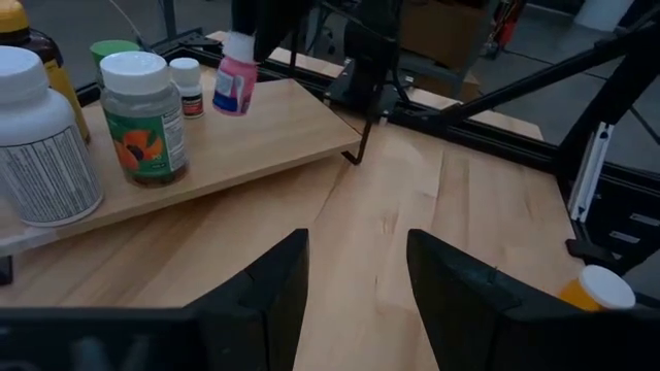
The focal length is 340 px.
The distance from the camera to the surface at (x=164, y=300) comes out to 11.6 in.
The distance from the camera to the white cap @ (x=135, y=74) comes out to 10.3 in.
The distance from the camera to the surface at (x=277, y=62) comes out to 26.6 in.
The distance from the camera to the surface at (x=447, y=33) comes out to 81.3 in.
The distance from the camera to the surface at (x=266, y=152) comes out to 15.9 in.
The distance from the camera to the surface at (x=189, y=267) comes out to 12.7 in.
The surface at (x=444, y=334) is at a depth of 3.2 in.
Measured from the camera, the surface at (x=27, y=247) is 10.7 in away.
